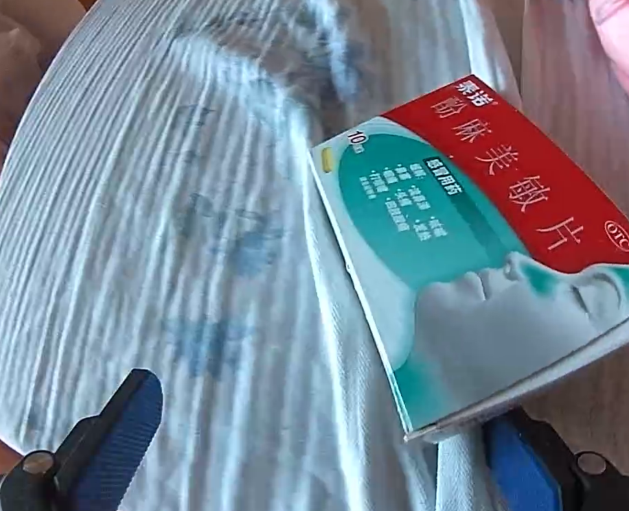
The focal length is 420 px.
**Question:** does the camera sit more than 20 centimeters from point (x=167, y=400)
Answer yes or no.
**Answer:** No.

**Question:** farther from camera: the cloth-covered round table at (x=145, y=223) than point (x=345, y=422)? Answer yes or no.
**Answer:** Yes.

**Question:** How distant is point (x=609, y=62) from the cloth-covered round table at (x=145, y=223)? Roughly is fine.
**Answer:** Around 24 centimeters.

